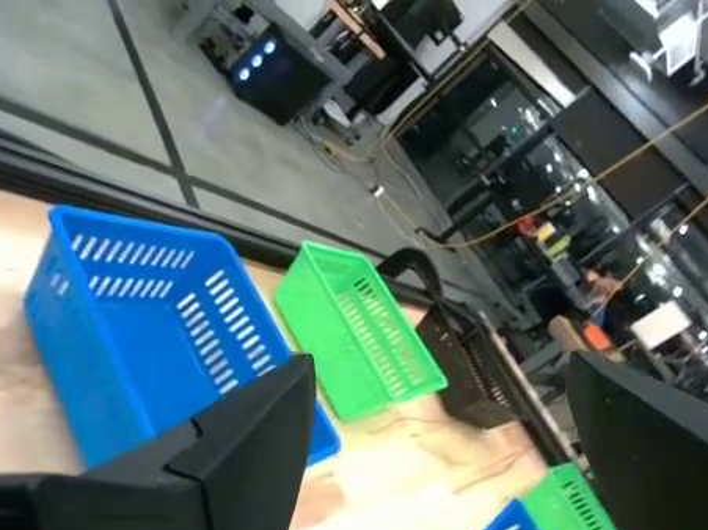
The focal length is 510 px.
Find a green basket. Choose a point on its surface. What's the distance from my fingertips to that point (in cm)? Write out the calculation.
Where the fingertips would meet: at (441, 376), depth ≈ 11.0 cm
Green basket: at (317, 290), depth ≈ 41.6 cm
Forward = object depth - fingertip depth = 41.6 - 11.0 = 30.6 cm
Right of the fingertips ≈ -7.2 cm
Down from the fingertips ≈ -1.6 cm
Distance = √(forward² + right² + down²) = √(30.6² + (-7.2)² + (-1.6)²) = 31.5 cm
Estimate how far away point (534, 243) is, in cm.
436.1
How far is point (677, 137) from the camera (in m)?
4.25
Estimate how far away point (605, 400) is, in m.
0.09
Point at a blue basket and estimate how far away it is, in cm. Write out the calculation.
Position in the image: (157, 334)
Opposite edges: (42, 356), (234, 251)
Apparent span = √((234 - 42)² + (356 - 251)²) = 219 px
Physical span ≈ 12.3 cm
Depth = focal length · physical span / apparent span = 510 · 12.3 / 219 = 28.6 cm
